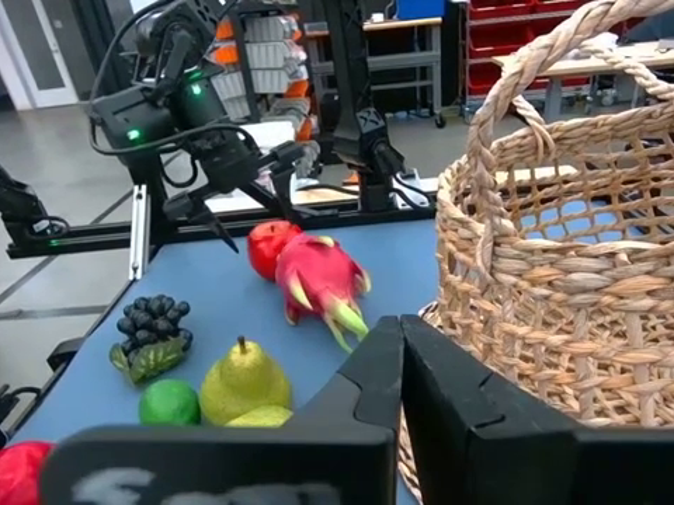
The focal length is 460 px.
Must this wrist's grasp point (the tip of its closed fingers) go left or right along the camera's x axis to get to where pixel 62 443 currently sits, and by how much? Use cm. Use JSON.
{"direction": "left", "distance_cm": 3.6}

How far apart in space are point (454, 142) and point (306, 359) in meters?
3.520

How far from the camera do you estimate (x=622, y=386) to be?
0.681 feet

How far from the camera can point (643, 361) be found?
19.5cm

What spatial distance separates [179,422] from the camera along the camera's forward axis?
1.251ft

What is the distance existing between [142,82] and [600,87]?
4.114 meters

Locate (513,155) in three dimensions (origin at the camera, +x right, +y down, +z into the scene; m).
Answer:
(0.161, -0.089, 0.409)

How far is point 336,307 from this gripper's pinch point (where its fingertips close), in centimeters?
35.6

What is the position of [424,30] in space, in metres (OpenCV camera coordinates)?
(0.751, -1.900, 3.845)

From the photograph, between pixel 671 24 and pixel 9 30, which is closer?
pixel 671 24

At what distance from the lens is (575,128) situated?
0.387m

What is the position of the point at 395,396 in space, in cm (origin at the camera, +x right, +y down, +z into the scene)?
(0.8, 2.1, 6.5)

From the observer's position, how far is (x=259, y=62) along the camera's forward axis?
2525 millimetres

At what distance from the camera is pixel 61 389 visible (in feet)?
1.569

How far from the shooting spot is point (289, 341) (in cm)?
50.1

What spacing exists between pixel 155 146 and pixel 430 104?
4.138 meters

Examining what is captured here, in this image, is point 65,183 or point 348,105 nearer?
point 348,105

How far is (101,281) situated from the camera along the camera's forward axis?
247.4 cm

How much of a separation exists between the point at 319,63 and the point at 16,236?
10.910 feet

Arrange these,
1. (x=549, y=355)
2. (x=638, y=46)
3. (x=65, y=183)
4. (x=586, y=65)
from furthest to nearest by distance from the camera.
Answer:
(x=65, y=183)
(x=638, y=46)
(x=586, y=65)
(x=549, y=355)

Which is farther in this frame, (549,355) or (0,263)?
(0,263)

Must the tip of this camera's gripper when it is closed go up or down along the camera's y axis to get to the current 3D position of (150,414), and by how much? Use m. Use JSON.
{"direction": "down", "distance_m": 0.117}

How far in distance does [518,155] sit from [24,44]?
250.84 inches

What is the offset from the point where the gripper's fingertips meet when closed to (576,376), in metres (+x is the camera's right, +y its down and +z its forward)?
(0.104, 0.042, 0.110)

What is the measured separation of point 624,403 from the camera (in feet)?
0.691

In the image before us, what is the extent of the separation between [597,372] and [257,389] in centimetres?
24.2

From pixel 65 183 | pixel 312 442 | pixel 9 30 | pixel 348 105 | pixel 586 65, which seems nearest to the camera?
pixel 312 442
